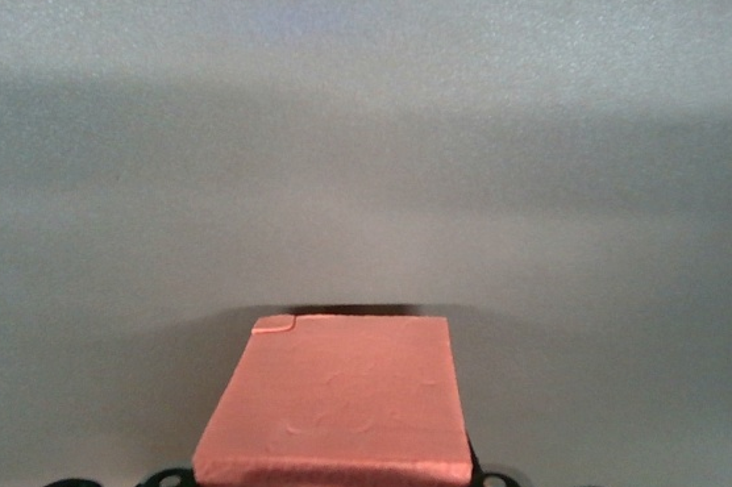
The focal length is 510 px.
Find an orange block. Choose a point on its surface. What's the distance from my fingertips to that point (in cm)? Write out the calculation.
Where the fingertips would meet: pixel (347, 451), depth ~ 16.4 cm
Orange block: pixel (332, 460), depth ~ 10.5 cm
Ahead = object depth - fingertip depth = 10.5 - 16.4 = -5.9 cm
Right of the fingertips ~ 0.1 cm
Down from the fingertips ~ -2.1 cm
Straight-line distance = sqrt(ahead**2 + right**2 + down**2) = sqrt((-5.9)**2 + 0.1**2 + (-2.1)**2) = 6.3 cm
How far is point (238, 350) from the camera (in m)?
0.175
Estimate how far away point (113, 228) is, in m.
0.158
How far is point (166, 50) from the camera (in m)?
0.142
